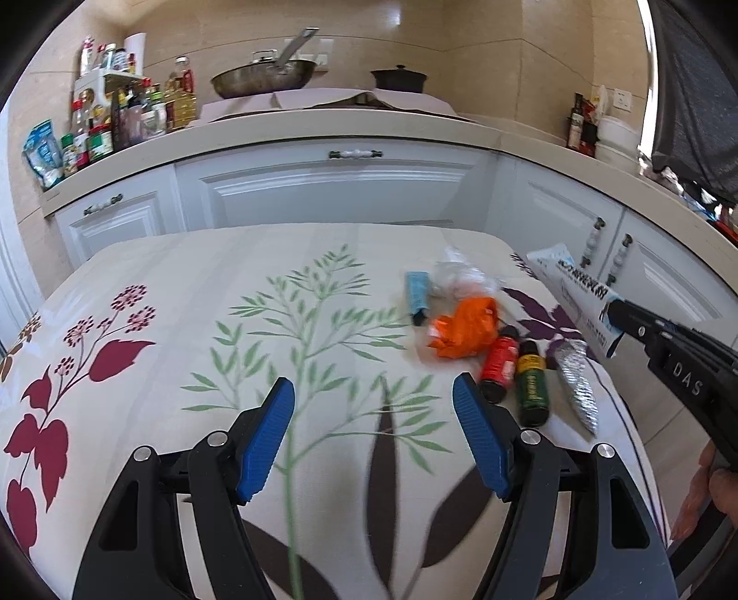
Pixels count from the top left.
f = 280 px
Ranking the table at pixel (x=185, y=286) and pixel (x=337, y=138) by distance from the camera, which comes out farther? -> Pixel (x=337, y=138) is the more distant one.
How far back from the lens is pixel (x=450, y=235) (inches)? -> 15.5 inches from the camera.
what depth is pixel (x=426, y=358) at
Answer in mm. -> Roughly 205 millimetres.
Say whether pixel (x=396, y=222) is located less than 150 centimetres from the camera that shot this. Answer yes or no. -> yes
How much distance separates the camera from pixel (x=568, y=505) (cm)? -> Its depth is about 10.9 centimetres.
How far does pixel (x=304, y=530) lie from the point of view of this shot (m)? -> It's about 0.108 metres away.
